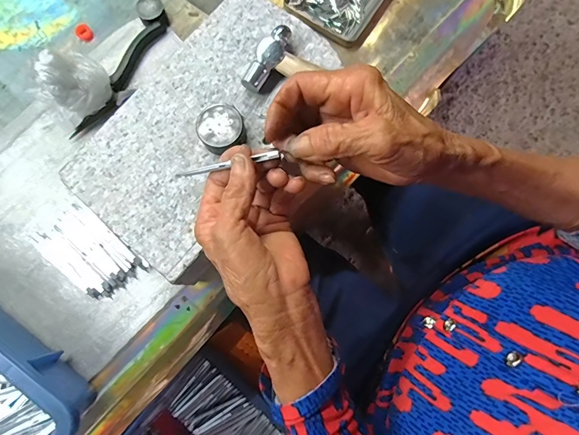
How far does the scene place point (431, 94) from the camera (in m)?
0.42

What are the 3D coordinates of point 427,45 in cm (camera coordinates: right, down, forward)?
(15.6, -19.5, 40.7)

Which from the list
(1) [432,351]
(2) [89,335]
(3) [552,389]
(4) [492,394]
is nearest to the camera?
(3) [552,389]

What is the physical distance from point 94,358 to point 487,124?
1012mm

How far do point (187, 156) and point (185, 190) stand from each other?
0.03 meters

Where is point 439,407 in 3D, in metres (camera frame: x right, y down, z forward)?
(0.110, 0.139, 0.264)

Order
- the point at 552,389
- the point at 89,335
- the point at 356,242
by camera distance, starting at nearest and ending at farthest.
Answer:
1. the point at 552,389
2. the point at 89,335
3. the point at 356,242

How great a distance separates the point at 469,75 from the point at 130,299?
1009mm

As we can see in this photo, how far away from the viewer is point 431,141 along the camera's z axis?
0.708 ft

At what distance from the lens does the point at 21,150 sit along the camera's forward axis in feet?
1.29

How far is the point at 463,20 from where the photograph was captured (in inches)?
16.39

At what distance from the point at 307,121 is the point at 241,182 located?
6.3 cm

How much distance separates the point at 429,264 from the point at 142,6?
442mm

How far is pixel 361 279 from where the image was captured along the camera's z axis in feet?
1.48

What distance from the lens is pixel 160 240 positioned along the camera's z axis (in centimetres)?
29.6

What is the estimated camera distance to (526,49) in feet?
3.24

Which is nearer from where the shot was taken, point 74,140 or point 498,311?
point 498,311

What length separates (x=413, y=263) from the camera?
1.439 ft

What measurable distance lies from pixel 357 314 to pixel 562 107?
935 millimetres

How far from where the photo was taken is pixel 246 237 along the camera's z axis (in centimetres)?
22.1

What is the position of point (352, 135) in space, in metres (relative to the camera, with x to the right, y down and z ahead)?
(0.036, -0.047, 0.209)

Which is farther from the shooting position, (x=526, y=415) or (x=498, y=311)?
(x=498, y=311)

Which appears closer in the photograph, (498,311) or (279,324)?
(279,324)
